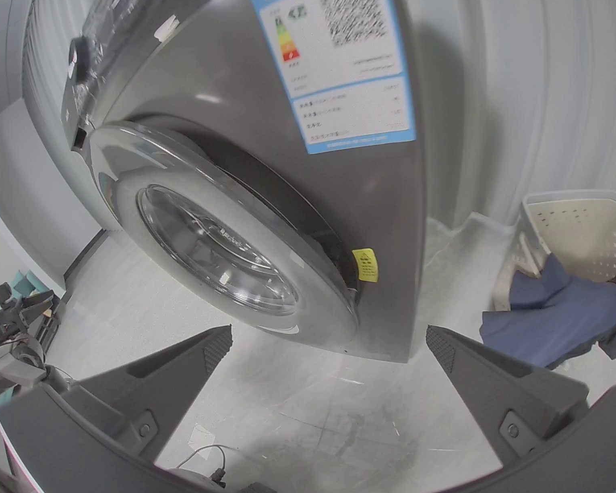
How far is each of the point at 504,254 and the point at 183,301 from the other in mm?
1421

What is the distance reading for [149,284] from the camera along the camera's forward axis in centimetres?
121.4

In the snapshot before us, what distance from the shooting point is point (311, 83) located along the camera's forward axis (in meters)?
0.093

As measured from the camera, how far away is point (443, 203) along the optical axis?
68.1 cm

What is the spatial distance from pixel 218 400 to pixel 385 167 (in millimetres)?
832

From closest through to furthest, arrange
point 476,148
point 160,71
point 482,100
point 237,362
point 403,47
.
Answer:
point 403,47, point 160,71, point 482,100, point 476,148, point 237,362

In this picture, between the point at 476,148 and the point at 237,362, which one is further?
the point at 237,362

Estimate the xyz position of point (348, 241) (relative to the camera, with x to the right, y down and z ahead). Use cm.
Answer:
(3.5, -0.5, 18.2)

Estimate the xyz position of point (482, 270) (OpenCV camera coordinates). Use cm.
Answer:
(58.5, 9.5, 57.4)

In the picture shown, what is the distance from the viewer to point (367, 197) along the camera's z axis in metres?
0.140

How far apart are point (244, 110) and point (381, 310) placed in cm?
27.2

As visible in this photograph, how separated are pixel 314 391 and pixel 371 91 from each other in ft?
2.223

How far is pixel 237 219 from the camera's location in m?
0.139

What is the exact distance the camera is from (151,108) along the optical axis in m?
0.139

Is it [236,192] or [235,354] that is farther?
[235,354]

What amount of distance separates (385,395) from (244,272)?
18.95 inches

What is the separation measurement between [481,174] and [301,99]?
781mm

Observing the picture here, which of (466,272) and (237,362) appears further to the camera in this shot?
(237,362)

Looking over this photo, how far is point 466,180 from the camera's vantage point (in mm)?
547

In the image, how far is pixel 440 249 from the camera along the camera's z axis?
0.695 meters

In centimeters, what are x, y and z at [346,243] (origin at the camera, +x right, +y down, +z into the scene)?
(3.4, -0.2, 18.7)

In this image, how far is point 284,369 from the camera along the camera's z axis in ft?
2.034

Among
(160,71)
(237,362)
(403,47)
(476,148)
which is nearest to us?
(403,47)
